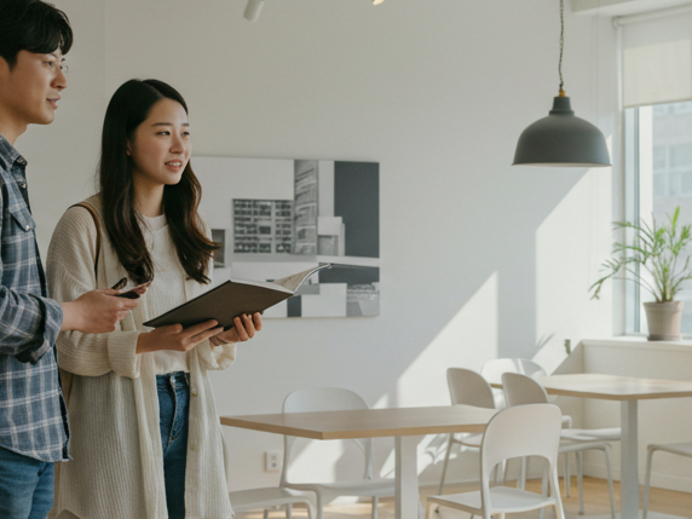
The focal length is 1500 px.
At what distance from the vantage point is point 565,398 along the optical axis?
9081 mm

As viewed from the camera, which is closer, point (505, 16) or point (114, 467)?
point (114, 467)

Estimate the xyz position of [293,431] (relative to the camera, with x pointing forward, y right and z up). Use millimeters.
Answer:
(5461, -189, -624)

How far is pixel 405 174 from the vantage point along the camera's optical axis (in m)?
8.49

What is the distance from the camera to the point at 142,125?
308 centimetres

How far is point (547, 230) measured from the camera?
8.99 m

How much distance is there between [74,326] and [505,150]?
642 cm

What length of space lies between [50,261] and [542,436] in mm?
2684

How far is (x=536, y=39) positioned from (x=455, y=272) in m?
1.53

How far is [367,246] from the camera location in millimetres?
8332

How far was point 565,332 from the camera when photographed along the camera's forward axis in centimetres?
905

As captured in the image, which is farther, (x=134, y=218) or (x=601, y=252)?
(x=601, y=252)

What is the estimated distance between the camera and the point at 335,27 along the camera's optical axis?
328 inches

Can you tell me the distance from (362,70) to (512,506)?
12.1 ft

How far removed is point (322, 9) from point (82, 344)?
220 inches

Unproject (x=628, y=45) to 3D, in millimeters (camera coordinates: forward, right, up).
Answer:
(9147, 1741, 1324)

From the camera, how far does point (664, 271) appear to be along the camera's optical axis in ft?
28.2

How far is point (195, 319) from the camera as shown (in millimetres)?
2782

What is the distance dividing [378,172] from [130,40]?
1.54m

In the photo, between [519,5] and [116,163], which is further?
[519,5]

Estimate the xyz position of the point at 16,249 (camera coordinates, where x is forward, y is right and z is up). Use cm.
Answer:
(261, -55, 2)
